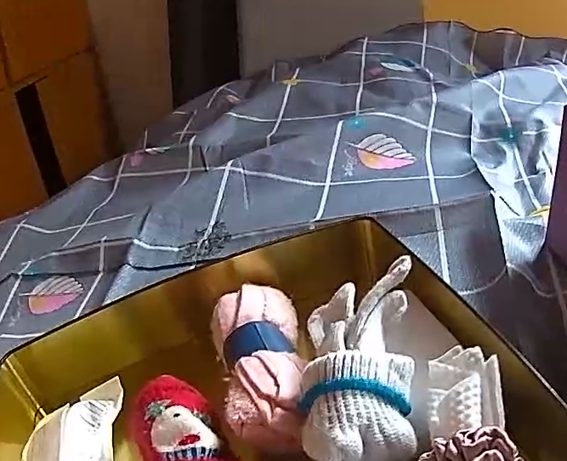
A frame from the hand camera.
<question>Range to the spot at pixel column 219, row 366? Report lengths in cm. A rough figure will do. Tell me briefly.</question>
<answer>About 34 cm from the camera.</answer>
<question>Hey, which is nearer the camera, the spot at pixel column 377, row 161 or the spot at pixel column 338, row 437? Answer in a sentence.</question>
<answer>It's the spot at pixel column 338, row 437.</answer>
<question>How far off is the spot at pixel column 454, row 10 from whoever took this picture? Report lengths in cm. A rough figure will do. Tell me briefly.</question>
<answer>Estimated at 95 cm.</answer>
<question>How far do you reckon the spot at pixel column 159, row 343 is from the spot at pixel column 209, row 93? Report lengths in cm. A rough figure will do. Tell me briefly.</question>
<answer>roughly 73 cm</answer>
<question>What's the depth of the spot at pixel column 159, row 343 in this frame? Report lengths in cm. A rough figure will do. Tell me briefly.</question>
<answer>Looks like 36 cm.</answer>
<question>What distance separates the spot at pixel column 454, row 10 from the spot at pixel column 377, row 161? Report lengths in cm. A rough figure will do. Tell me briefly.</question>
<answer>Straight line: 57 cm.</answer>
